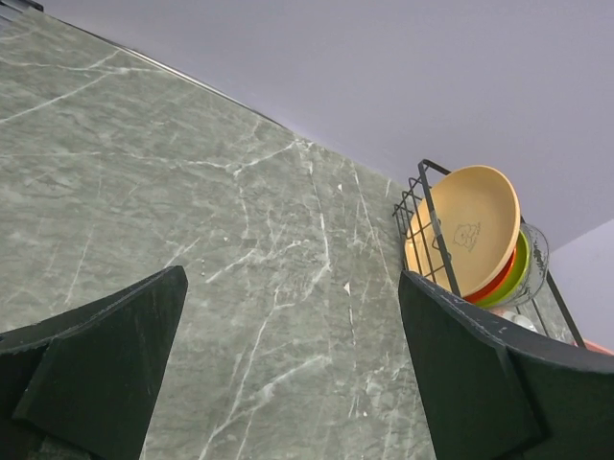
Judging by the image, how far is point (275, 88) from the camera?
0.62m

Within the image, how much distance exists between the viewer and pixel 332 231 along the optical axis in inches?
22.22

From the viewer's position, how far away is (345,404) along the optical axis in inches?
16.29

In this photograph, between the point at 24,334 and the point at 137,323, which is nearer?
the point at 24,334

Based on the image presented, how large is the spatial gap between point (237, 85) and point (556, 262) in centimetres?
84.7

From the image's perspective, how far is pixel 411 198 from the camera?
743mm

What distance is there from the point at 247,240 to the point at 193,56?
0.32 meters

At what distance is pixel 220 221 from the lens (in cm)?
46.6

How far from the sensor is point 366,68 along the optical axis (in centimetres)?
59.0

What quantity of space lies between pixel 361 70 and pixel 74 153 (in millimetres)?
425

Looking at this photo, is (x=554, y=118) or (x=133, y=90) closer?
(x=133, y=90)

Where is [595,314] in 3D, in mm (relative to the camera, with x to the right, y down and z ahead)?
(625, 178, 801)

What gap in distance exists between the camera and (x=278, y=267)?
0.47 m

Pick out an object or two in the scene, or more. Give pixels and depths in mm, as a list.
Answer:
- rack [422, 182]: 612 mm

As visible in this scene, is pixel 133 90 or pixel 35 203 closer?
pixel 35 203

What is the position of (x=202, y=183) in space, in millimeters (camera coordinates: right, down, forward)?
(-133, -64, 487)

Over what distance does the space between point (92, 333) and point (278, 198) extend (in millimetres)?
464

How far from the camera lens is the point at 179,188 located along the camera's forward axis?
0.46m
